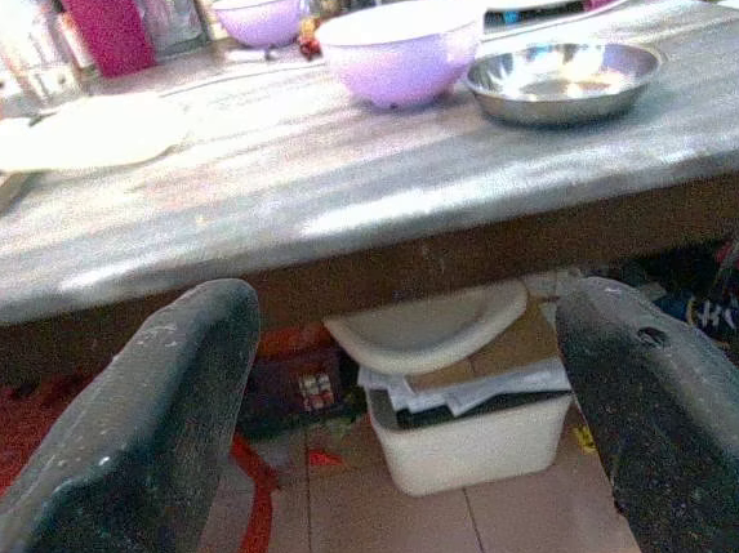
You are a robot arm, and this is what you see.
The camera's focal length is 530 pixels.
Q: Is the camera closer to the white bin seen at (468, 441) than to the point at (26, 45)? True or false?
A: False
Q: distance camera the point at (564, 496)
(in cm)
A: 86.8 cm
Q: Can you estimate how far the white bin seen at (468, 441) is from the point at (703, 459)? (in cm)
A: 83.6 cm
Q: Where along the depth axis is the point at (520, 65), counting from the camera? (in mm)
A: 420 mm
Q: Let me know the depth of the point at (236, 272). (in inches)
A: 11.7 in
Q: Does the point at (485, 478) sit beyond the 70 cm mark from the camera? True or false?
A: True
